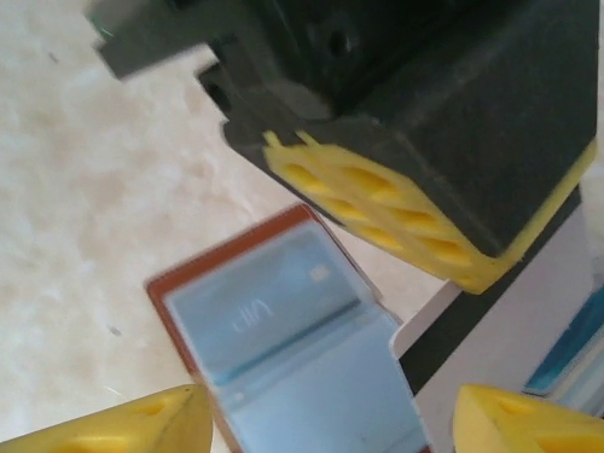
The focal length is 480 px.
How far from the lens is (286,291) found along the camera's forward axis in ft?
0.84

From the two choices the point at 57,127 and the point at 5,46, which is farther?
the point at 5,46

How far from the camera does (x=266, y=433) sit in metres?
0.22

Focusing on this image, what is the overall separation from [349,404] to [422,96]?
0.643ft

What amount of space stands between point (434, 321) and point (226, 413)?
0.15 metres

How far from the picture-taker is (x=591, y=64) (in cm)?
8.1

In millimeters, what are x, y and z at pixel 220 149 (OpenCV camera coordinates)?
(-53, -51, 318)

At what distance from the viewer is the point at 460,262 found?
0.09 m

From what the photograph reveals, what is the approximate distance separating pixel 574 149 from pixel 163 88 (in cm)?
31.4

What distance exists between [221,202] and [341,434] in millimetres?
152

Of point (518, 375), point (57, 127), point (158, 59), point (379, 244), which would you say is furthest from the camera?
point (57, 127)

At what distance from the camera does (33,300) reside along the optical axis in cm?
26.4

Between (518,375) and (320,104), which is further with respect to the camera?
(518,375)

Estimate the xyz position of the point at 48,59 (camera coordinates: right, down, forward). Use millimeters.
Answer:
(-186, -123, 361)

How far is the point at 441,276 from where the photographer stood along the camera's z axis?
107mm

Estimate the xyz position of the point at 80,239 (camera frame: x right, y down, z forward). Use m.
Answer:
(-0.128, 0.008, 0.283)

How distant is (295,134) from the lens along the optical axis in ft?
0.24

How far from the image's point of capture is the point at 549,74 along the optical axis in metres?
0.07

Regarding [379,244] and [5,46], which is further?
[5,46]

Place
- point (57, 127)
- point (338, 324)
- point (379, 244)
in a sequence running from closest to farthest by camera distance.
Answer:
point (379, 244) < point (338, 324) < point (57, 127)

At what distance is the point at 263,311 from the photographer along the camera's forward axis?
251 millimetres

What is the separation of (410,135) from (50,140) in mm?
320

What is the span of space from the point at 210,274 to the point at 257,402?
0.241 feet
